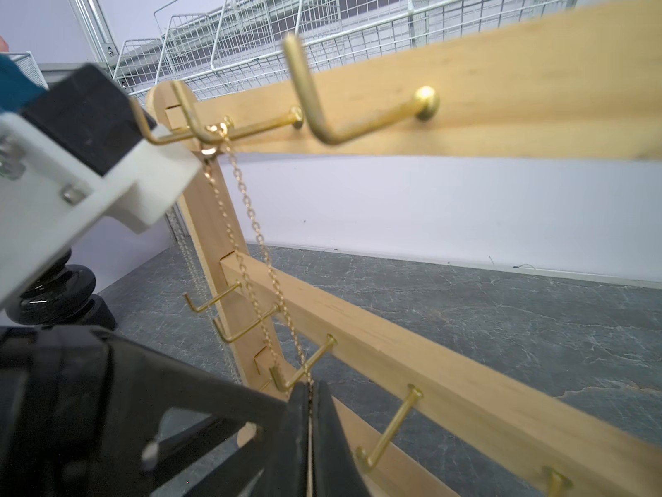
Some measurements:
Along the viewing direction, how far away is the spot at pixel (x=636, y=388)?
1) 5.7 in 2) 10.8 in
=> 2
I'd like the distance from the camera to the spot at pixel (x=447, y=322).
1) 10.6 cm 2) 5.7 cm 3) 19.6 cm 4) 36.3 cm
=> 4
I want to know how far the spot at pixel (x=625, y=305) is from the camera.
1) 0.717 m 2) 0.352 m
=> 2
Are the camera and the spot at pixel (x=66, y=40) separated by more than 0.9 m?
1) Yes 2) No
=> 2
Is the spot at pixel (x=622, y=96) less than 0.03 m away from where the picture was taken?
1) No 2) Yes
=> 1
